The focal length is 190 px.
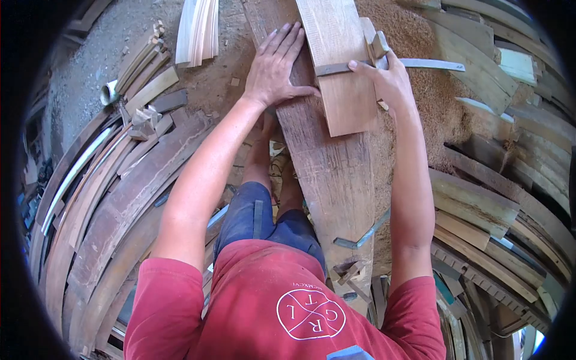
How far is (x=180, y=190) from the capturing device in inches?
9.11

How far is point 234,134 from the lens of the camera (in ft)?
0.97

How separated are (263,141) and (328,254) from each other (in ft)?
1.97

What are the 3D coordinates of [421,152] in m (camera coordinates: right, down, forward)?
(0.197, -0.057, 0.254)

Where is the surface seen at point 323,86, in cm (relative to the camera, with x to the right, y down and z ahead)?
(4.3, -19.3, 31.6)

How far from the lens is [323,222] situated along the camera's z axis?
0.57 m

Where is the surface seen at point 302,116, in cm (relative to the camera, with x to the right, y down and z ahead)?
(0.2, -15.8, 39.0)

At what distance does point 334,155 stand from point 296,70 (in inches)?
8.65

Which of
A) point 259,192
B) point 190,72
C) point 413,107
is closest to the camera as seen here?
point 413,107

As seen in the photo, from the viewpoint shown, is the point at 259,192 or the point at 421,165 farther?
the point at 259,192

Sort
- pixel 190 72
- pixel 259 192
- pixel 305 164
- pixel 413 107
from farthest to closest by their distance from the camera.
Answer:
pixel 190 72
pixel 259 192
pixel 305 164
pixel 413 107

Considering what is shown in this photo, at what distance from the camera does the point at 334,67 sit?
0.28m

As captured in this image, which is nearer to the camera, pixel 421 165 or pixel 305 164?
pixel 421 165

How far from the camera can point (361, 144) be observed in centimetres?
42.6

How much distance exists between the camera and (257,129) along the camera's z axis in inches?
43.69

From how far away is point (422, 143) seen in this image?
252 millimetres

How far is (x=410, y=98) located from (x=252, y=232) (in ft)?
1.65

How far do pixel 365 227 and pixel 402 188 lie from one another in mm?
337

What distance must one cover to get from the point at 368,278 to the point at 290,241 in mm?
527

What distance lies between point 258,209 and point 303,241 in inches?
7.25

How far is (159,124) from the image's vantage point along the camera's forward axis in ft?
3.03

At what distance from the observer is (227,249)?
18.34 inches
